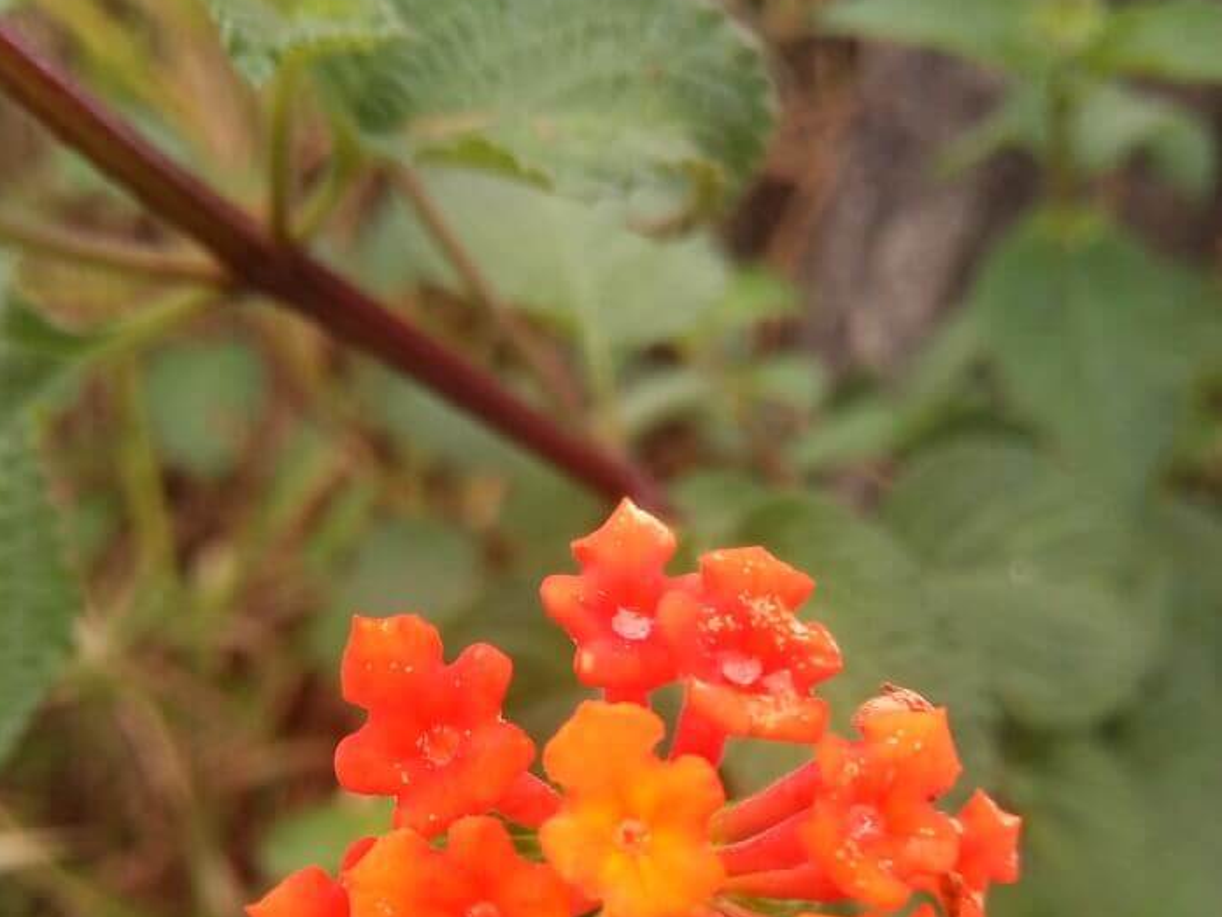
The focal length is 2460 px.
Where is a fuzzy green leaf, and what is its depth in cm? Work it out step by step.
Location: (556, 67)
Edge pixels: (339, 58), (768, 118)
Size in pixels = √((768 - 339)² + (118 - 58)²) = 433 px
Actual size ≈ 2.5 cm
Depth = focal length · actual size / size in pixels = 2460 · 2.5 / 433 = 14.2 cm
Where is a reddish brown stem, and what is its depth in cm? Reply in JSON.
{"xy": [255, 241], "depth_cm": 14.0}
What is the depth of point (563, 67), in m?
0.141
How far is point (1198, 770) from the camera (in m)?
0.189
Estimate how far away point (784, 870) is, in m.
0.121
